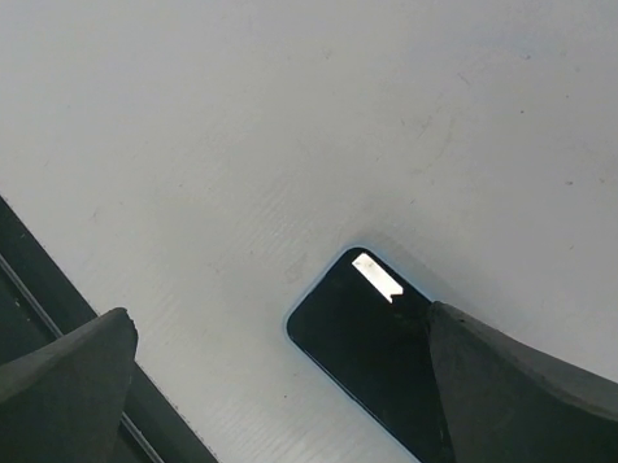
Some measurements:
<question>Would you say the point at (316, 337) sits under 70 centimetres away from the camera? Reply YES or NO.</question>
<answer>YES</answer>
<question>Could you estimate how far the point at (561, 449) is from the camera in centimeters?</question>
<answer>7.8</answer>
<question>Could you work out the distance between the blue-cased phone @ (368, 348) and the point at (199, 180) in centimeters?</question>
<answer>15.1</answer>
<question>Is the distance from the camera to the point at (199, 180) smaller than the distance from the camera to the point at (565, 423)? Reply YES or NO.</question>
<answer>NO</answer>
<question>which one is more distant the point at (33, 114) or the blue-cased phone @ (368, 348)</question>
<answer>point at (33, 114)</answer>
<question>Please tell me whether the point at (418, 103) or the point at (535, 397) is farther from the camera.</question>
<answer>point at (418, 103)</answer>
